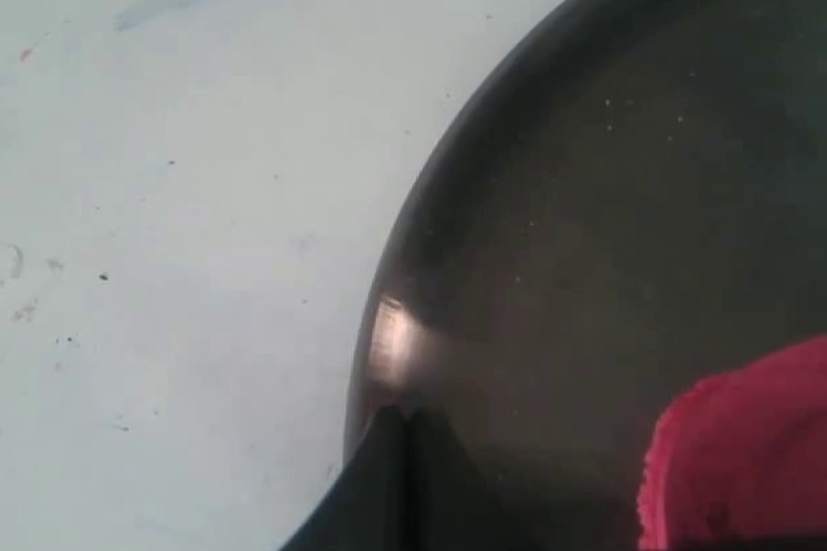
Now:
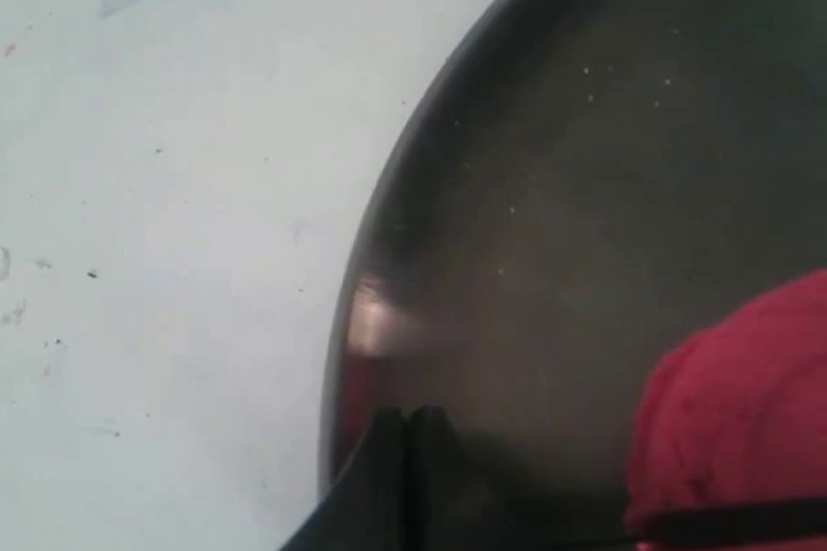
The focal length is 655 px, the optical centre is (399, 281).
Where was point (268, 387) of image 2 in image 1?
[273, 391]
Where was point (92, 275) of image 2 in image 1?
[103, 277]
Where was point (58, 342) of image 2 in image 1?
[68, 339]
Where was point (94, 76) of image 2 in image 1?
[109, 86]
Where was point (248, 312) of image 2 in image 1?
[255, 320]
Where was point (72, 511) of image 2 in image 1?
[80, 501]
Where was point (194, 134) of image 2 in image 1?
[206, 148]
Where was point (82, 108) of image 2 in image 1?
[96, 116]
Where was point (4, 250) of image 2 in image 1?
[16, 248]
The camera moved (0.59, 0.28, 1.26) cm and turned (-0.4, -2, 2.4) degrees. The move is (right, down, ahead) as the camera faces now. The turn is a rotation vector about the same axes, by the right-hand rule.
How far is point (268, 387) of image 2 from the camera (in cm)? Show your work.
In image 1: (273, 391)
Lens distortion: small
Corrected for the turn = (273, 391) rotated by (0.4, 2, -2.4) degrees = (301, 390)
Shift in x = 301 - 268 = 33 px
Pixels from centre = 301 - 399 = -98 px
Depth = (focal length * move right - pixels from centre * move ahead) / shift = (655 * 0.59 - (-98) * 1.26) / 33 = (386.45 - (-123.48)) / 33 = 509.93 / 33 = 15.5 cm
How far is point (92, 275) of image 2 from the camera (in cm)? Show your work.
In image 1: (103, 277)
Lens distortion: small
Corrected for the turn = (103, 277) rotated by (0.4, 2, -2.4) degrees = (130, 284)
Shift in x = 130 - 92 = 38 px
Pixels from centre = 130 - 399 = -269 px
Depth = (focal length * move right - pixels from centre * move ahead) / shift = (655 * 0.59 - (-269) * 1.26) / 38 = (386.45 - (-338.94)) / 38 = 725.39 / 38 = 19.1 cm
